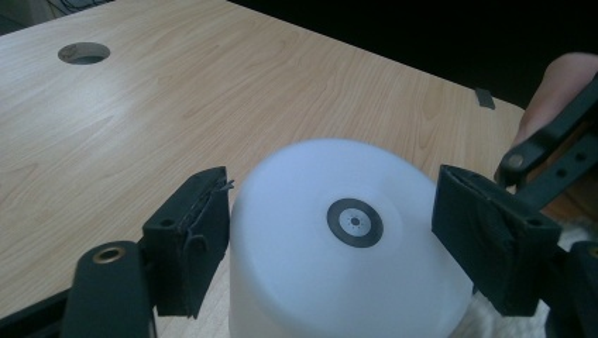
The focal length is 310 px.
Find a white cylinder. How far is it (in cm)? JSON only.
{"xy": [346, 271], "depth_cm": 8.2}
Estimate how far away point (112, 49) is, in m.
0.354
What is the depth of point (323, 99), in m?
0.356
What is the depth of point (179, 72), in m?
0.346
